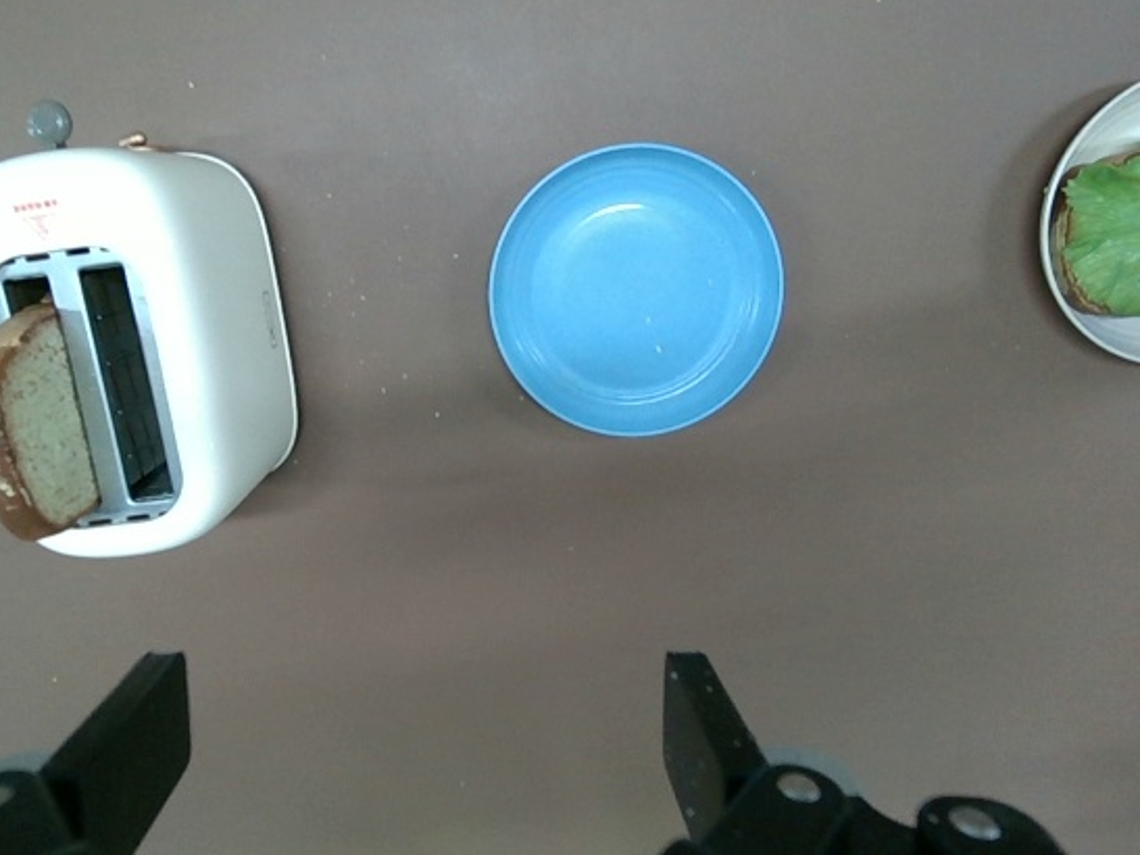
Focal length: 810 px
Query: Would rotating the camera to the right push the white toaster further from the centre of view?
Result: Yes
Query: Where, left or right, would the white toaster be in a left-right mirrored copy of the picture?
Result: Right
